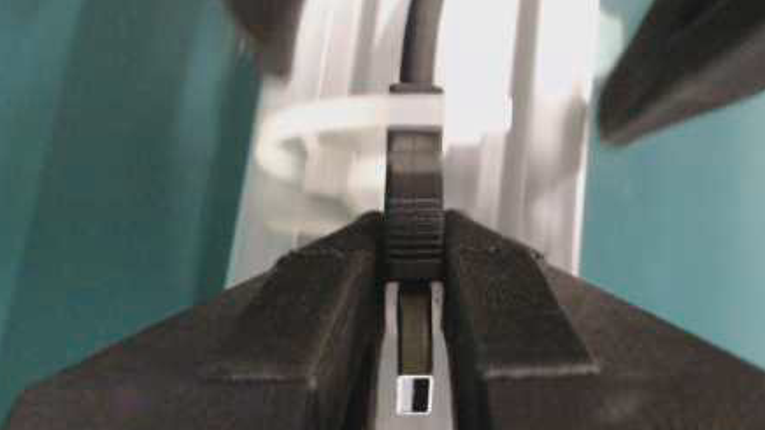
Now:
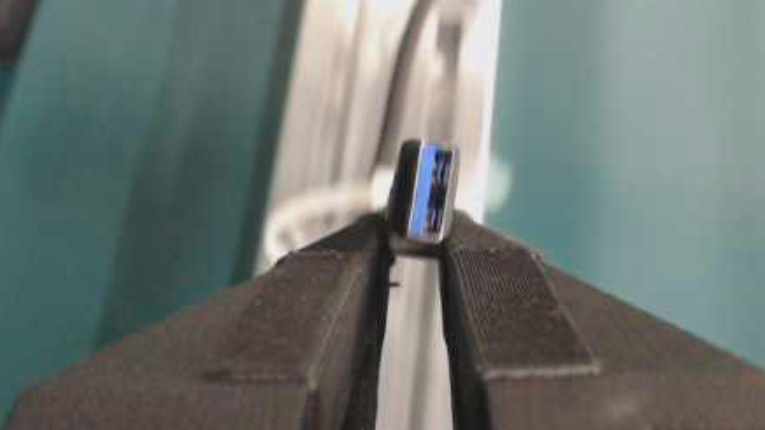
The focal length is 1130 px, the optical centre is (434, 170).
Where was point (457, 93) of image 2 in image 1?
out of view
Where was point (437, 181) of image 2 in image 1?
moved
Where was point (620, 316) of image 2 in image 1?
on the gripper
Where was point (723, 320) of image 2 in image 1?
out of view
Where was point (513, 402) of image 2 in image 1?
on the gripper
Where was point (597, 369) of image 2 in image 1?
on the gripper
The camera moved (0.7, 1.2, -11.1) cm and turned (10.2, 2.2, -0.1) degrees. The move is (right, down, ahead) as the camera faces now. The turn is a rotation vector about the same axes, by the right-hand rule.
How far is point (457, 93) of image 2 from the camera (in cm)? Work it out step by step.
Same point in image 1: out of view, so can't triangulate
Depth by eye ≈ 34.5 cm
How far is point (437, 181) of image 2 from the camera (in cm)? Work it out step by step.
Same point in image 1: it moved, so can't triangulate
Depth by eye ≈ 14.2 cm
